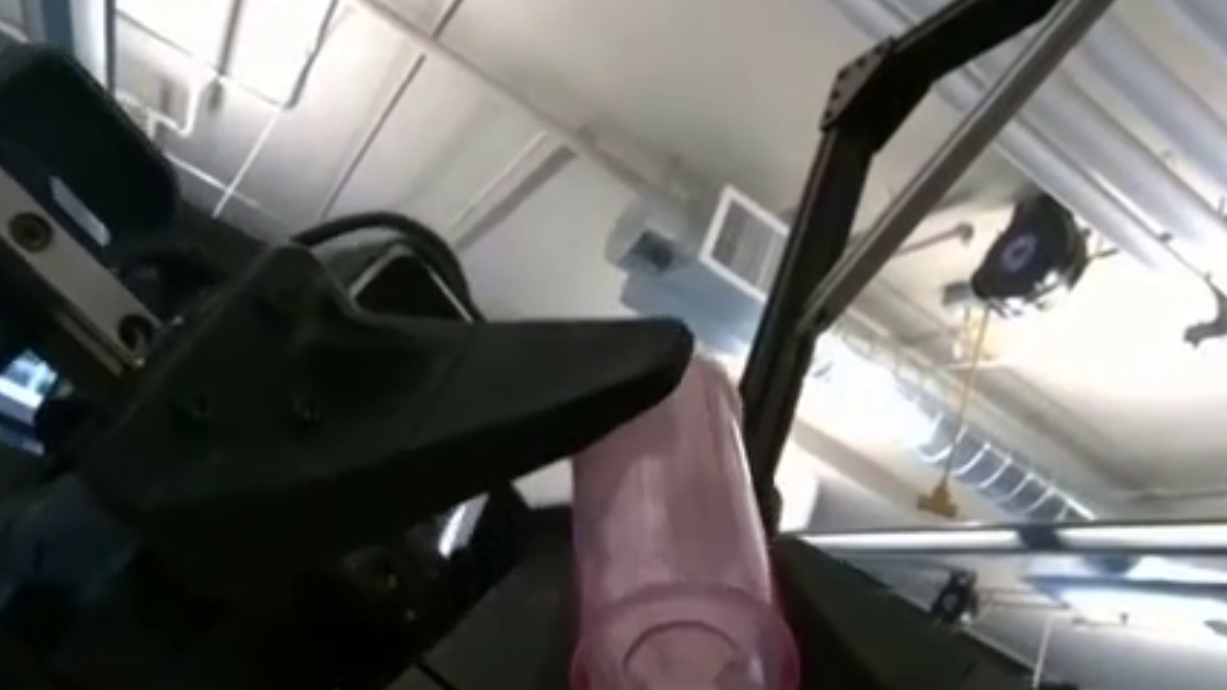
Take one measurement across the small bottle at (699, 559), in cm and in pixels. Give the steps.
Physical size ≈ 2.0 cm
Edges: (582, 587), (764, 545)
Size in pixels = √((764 - 582)² + (587 - 545)²) = 187 px
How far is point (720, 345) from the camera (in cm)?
334.2
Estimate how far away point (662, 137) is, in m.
2.948
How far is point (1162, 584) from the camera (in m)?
3.317
